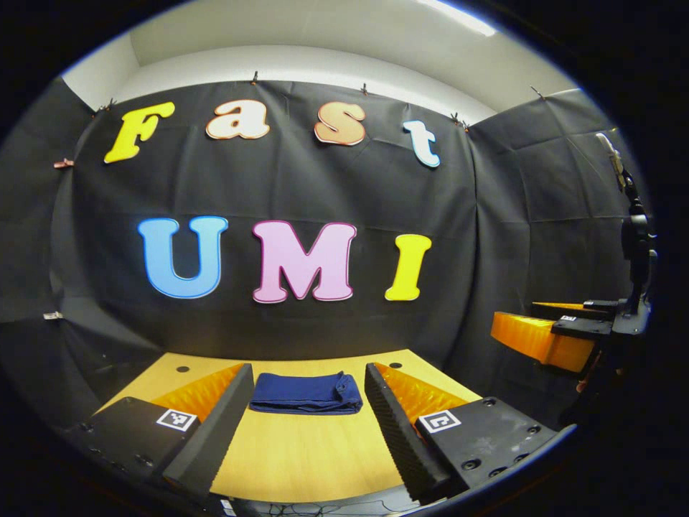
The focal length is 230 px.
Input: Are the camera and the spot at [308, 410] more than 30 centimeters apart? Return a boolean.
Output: True
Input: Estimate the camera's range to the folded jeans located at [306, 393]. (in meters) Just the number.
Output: 0.633
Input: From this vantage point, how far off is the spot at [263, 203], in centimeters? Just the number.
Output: 75.0
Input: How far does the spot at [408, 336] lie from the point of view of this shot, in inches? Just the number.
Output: 40.9
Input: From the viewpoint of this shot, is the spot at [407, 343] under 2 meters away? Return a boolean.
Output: True
